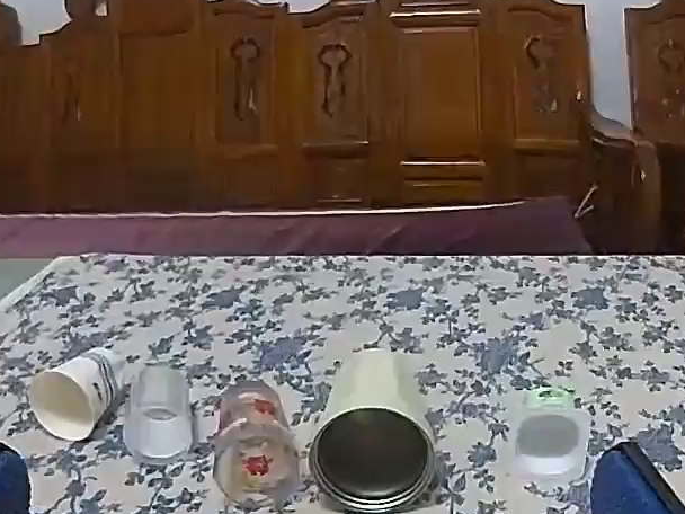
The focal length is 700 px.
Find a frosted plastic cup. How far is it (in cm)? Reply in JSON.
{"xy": [161, 413], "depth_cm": 57.4}
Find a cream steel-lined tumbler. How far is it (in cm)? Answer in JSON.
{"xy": [372, 427], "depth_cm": 51.0}
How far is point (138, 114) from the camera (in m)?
1.717
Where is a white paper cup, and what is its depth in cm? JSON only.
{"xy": [79, 391], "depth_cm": 58.9}
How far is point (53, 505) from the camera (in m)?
0.512
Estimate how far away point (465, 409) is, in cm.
61.4
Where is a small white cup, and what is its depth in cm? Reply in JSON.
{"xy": [549, 434], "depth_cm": 49.9}
